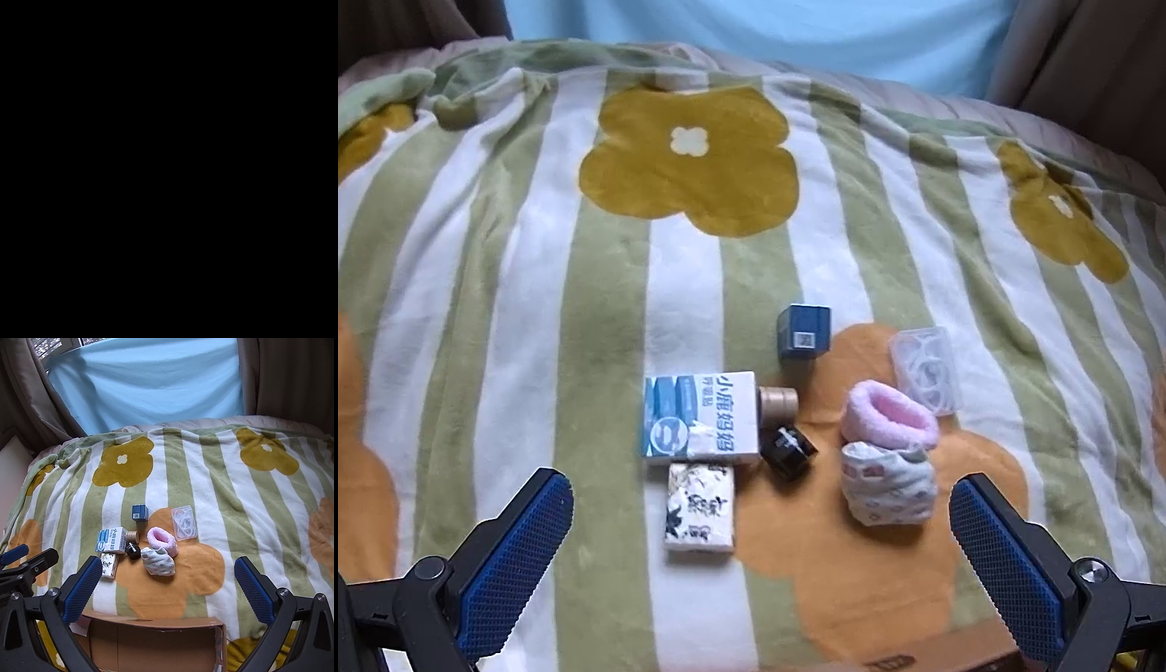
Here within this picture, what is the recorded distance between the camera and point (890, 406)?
1.094 ft

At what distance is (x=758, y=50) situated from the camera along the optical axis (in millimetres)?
826

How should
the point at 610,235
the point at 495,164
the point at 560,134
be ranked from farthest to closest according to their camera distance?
1. the point at 560,134
2. the point at 495,164
3. the point at 610,235

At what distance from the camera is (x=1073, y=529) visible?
0.311m

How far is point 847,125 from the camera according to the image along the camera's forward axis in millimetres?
566

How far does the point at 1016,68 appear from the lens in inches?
27.52

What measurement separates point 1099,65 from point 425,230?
114.8cm

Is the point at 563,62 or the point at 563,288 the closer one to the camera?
the point at 563,288

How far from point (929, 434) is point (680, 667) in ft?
0.814

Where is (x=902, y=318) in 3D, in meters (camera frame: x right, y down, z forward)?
(0.144, -0.018, 0.416)

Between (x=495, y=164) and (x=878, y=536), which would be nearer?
(x=878, y=536)

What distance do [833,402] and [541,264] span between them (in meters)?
0.281

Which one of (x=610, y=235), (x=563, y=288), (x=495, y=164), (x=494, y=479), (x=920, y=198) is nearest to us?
(x=494, y=479)

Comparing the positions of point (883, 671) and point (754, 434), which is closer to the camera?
point (883, 671)

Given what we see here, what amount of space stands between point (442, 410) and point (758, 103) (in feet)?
1.654

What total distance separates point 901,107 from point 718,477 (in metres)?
0.662

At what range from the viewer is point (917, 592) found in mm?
289

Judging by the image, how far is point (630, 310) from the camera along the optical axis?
0.368 m

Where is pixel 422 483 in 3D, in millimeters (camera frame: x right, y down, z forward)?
(-263, 115, 272)

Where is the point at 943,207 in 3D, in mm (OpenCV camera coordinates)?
(250, -170, 534)

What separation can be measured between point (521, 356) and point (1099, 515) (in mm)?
550

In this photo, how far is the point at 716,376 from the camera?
34.2 centimetres

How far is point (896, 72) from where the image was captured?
2.814 feet
